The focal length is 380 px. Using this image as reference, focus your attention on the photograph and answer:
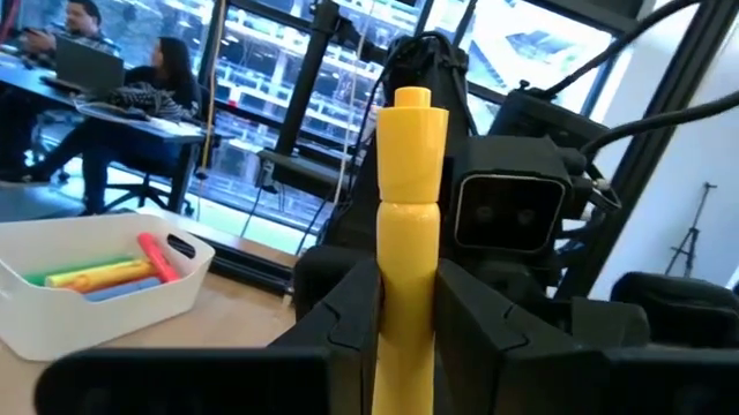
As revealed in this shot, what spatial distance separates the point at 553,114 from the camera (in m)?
0.212

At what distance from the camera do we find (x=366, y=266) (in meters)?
0.097

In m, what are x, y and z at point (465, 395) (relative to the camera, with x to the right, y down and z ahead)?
(0.018, 0.036, 0.072)

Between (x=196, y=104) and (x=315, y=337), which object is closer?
(x=315, y=337)

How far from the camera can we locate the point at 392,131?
9.1 centimetres

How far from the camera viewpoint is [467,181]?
6.19 inches

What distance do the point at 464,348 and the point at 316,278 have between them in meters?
0.115

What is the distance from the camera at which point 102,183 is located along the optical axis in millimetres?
2071

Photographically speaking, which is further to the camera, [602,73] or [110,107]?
[602,73]

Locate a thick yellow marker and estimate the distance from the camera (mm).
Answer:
(407, 231), 93 mm

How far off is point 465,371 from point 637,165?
56.9cm

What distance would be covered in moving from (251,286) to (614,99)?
3022 millimetres

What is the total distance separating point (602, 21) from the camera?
9.839ft

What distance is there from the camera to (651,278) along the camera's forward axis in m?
0.153

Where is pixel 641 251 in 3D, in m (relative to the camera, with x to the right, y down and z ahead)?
(2.054, 0.312, 2.834)

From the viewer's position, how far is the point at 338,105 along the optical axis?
308.1 cm

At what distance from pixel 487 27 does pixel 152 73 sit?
2.643 meters

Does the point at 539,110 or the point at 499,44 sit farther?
the point at 499,44
